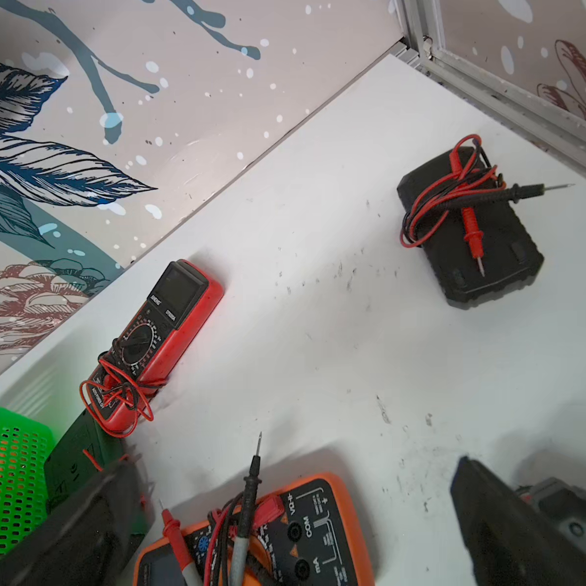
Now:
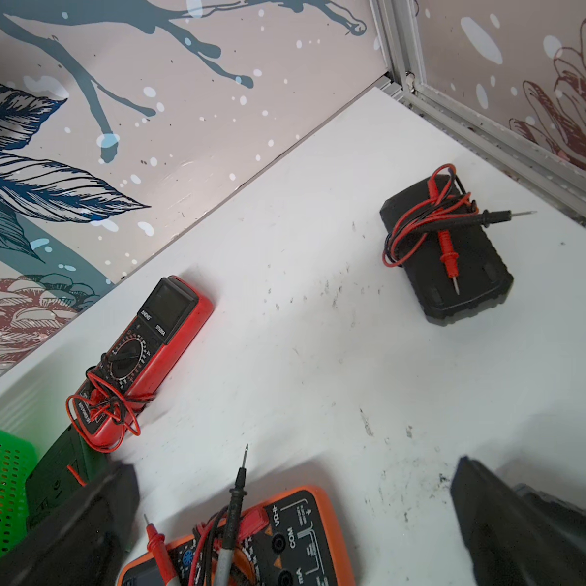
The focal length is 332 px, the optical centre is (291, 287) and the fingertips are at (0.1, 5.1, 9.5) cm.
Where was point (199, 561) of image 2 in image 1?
[215, 547]
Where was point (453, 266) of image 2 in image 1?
[478, 245]
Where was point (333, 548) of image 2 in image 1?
[350, 538]
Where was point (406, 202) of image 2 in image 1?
[426, 177]
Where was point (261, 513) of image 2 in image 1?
[276, 502]
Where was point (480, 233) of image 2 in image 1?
[507, 210]
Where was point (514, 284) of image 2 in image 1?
[544, 264]
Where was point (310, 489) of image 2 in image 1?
[326, 478]
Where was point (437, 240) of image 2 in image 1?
[460, 218]
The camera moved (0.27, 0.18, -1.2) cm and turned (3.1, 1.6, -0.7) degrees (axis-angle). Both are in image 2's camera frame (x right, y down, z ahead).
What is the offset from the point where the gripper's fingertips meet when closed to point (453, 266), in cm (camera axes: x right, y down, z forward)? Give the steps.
Same point in image 1: (478, 245)
Lens distortion: small
Corrected for the turn = (478, 245) rotated by (-3.1, -1.6, 0.7) degrees = (465, 266)
Parallax in x = 465 - 453 = 12 px
Pixels from centre = 465 - 291 = 174 px
Depth = (focal length * move right - pixels from centre * move ahead) / parallax = (332 * 0.27 - 174 * (-1.2)) / 12 = (89.64 - (-208.8)) / 12 = 298.44 / 12 = 24.9 cm
Right of the camera = (x - centre x) * depth / focal length = (453 - 291) * 24.9 / 332 = 12.1 cm
Down from the camera = (y - centre y) * depth / focal length = (266 - 287) * 24.9 / 332 = -1.6 cm
From the fingertips = (right, down, depth) - fingertips = (12.1, -1.6, 24.9) - (0.1, 5.1, 9.5) = (12.0, -6.7, 15.4) cm
Between the fingers? no
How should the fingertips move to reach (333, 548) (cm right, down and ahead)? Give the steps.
Same point in image 1: (350, 538)
Lens distortion: small
Corrected for the turn = (350, 538) rotated by (-3.1, -1.6, 0.7) degrees = (340, 567)
Parallax in y = 567 - 548 = 19 px
Pixels from centre = 567 - 287 = 280 px
Depth = (focal length * move down - pixels from centre * move ahead) / parallax = (332 * 0.18 - 280 * (-1.2)) / 19 = (59.76 - (-336)) / 19 = 395.76 / 19 = 20.8 cm
Right of the camera: about 2.7 cm
Down from the camera: about 15.3 cm
From the fingertips = (right, down, depth) - fingertips = (2.7, 15.3, 20.8) - (0.1, 5.1, 9.5) = (2.6, 10.2, 11.3) cm
Between the fingers? no
